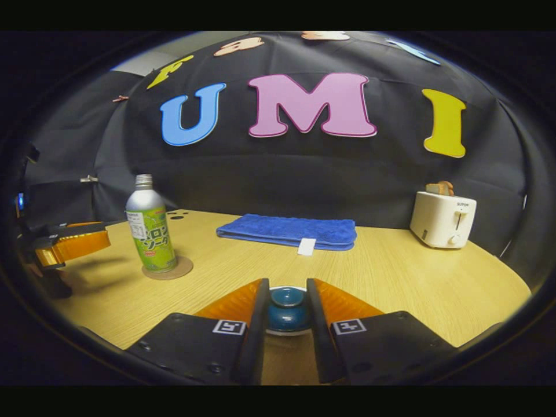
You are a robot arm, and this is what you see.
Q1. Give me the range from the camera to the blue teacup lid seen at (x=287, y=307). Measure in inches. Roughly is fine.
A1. around 4 inches

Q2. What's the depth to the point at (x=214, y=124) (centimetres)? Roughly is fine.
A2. around 51 centimetres

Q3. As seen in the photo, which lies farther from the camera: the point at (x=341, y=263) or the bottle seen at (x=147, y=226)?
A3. the point at (x=341, y=263)

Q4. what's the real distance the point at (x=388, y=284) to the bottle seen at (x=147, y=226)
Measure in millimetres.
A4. around 366 millimetres

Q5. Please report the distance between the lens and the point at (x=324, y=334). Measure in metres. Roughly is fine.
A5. around 0.06 metres

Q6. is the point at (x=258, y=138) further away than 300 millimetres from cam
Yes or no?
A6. yes

